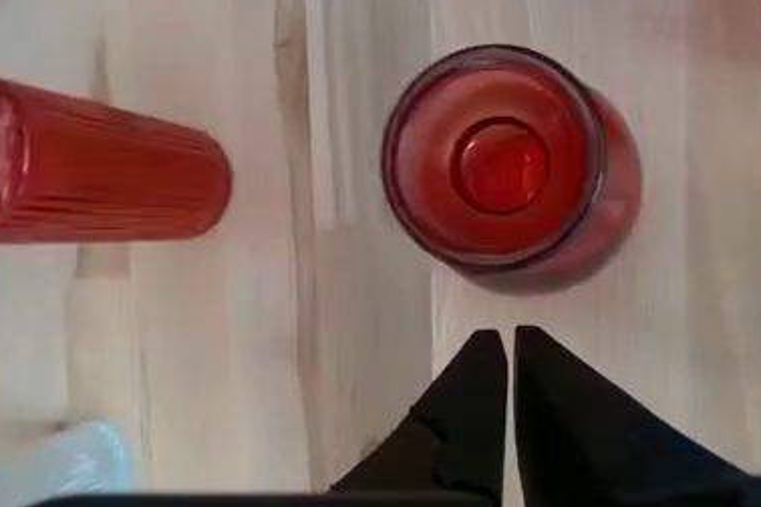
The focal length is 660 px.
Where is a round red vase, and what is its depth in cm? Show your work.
Pixel: (508, 151)
Edge pixels: (446, 261), (577, 78)
Size in pixels = √((577 - 446)² + (261 - 78)²) = 225 px
True size ≈ 4.1 cm
Distance = focal length · true size / size in pixels = 660 · 4.1 / 225 = 12.0 cm
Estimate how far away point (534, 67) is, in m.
0.118
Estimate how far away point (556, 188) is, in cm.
12.1
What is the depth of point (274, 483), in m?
0.292
